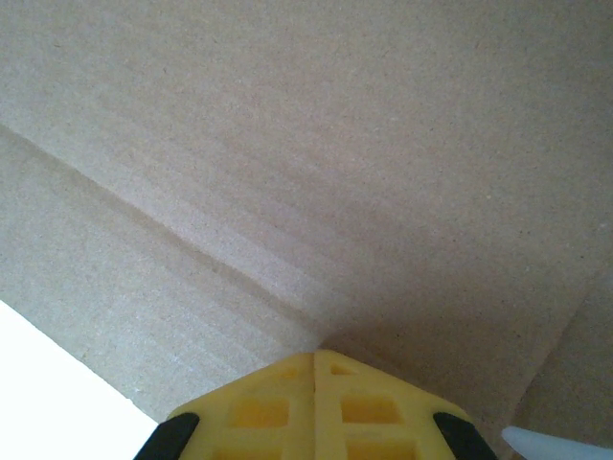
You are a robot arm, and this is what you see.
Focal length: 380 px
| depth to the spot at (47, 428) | 5 inches |
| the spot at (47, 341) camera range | 5 inches |
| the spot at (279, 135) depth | 4 inches |
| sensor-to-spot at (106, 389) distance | 4 inches |
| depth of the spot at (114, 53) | 5 inches |
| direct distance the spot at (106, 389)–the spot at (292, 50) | 4 inches |
